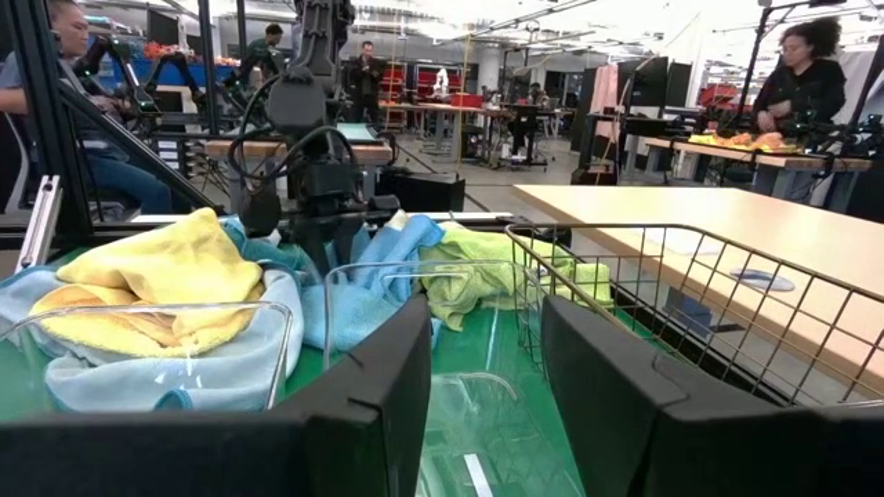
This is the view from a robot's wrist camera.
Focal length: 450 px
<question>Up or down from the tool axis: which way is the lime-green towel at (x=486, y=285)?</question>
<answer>down</answer>
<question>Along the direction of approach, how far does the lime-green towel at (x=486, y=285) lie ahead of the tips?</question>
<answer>approximately 0.390 m</answer>
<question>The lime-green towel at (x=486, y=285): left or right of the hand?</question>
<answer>right</answer>
